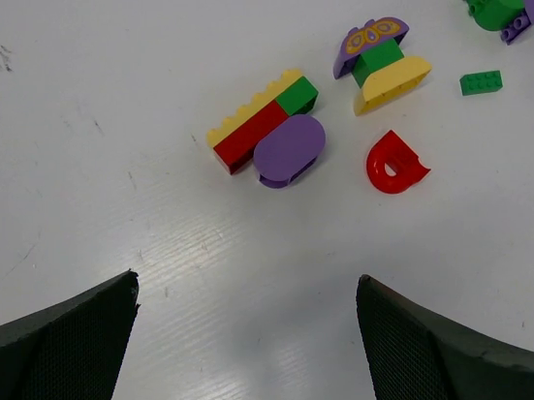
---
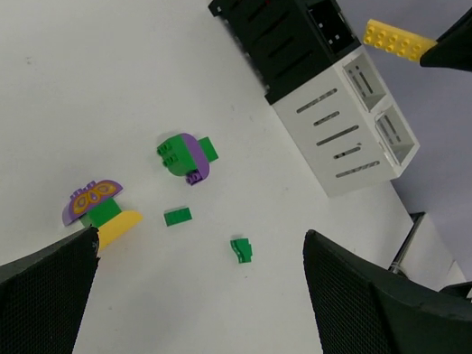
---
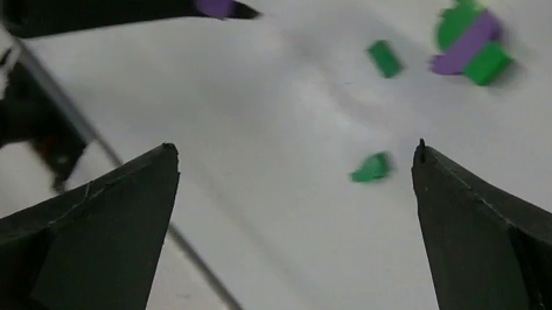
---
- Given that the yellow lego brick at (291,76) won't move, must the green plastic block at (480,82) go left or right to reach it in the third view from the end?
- left
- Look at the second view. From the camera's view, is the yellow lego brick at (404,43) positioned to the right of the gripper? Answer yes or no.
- yes
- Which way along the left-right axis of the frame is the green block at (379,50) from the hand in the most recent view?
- right
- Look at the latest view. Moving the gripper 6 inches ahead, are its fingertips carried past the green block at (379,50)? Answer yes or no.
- no
